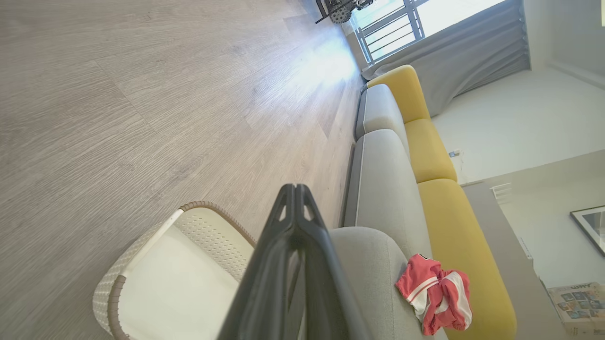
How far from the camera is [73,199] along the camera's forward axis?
1.224ft

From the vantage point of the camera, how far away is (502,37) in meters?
2.903

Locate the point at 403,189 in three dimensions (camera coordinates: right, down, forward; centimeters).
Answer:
(55.5, 14.4, 123.1)

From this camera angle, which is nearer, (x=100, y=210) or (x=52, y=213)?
(x=52, y=213)

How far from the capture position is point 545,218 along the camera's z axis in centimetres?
179.1

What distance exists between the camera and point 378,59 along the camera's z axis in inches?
138.21

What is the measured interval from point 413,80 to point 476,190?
144.1 cm

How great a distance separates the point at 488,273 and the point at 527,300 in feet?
0.998

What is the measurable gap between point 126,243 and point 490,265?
66.55 inches

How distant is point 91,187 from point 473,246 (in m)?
1.766

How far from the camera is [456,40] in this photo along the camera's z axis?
3055mm

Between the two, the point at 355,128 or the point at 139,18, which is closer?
the point at 139,18

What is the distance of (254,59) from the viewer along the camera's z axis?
1.004 meters

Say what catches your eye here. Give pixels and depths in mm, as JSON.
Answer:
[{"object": "grey curtain", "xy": [463, 62], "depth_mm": 3084}]

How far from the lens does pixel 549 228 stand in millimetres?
1714

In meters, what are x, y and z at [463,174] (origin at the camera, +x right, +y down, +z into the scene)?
(1.602, 0.124, 2.219)

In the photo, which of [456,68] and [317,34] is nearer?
[317,34]

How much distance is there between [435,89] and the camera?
327.5cm
